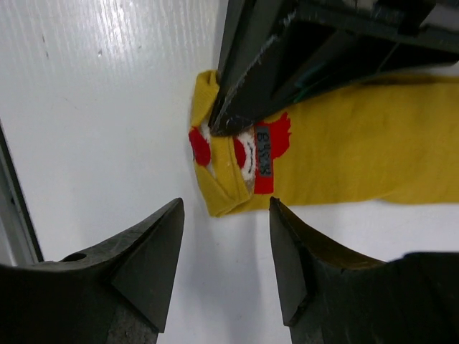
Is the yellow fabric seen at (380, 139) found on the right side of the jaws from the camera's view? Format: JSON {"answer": true}
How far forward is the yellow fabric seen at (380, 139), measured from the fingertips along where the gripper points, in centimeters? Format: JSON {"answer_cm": 5.1}
